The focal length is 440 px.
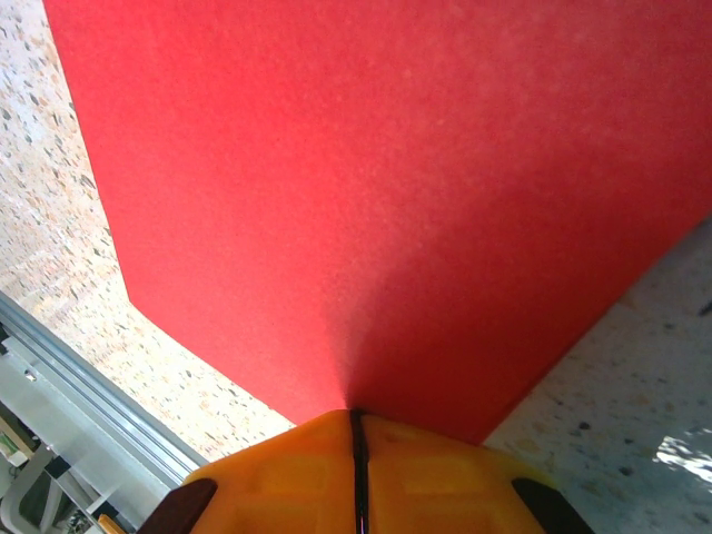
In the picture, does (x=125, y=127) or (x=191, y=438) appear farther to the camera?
(x=191, y=438)

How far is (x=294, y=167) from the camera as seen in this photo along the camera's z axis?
6.2 cm

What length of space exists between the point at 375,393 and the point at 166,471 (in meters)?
0.213

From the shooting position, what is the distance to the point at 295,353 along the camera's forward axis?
91 mm

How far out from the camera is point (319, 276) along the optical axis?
72 mm

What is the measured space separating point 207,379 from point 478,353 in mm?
95

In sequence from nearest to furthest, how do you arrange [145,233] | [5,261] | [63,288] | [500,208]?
[500,208], [145,233], [63,288], [5,261]

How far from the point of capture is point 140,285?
11.7 centimetres

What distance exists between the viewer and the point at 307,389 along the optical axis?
0.096 metres

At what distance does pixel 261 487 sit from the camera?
0.201 feet

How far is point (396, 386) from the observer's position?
0.077 metres

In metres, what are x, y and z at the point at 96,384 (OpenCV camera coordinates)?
(-0.138, 0.060, 0.228)

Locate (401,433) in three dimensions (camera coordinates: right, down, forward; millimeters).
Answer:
(8, 29, 78)

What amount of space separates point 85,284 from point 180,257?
75 mm

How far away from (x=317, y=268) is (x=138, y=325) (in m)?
0.095

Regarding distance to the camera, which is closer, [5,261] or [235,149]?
[235,149]

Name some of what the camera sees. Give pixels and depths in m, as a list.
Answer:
- paper (389, 189): 0.054 m

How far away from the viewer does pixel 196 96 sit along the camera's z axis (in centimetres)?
6.5
